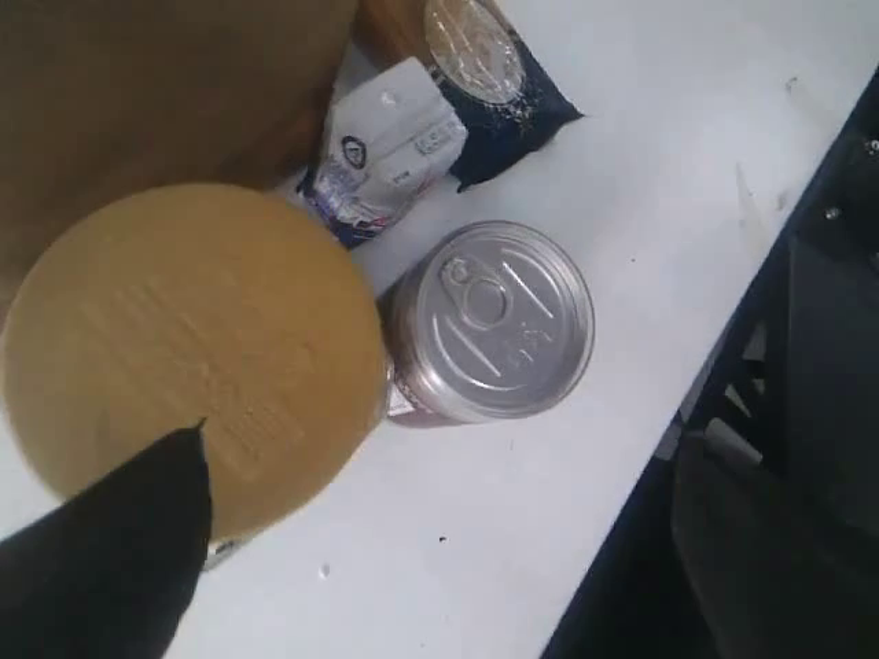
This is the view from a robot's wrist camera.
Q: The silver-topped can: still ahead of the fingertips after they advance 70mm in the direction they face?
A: yes
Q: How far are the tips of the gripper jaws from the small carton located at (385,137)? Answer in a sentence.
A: The gap between the jaw tips and the small carton is about 177mm.
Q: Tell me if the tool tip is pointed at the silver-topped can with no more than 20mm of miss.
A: no
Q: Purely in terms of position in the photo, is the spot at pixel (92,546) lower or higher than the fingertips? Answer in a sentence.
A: The spot at pixel (92,546) is lower in the photo.
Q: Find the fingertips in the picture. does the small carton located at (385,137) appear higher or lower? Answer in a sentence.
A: The small carton located at (385,137) is higher in the picture.
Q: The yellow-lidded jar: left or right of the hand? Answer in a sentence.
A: Relative to the end effector, the yellow-lidded jar falls on the left.
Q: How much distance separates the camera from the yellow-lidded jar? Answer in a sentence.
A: In this image, the depth of the yellow-lidded jar is roughly 174mm.
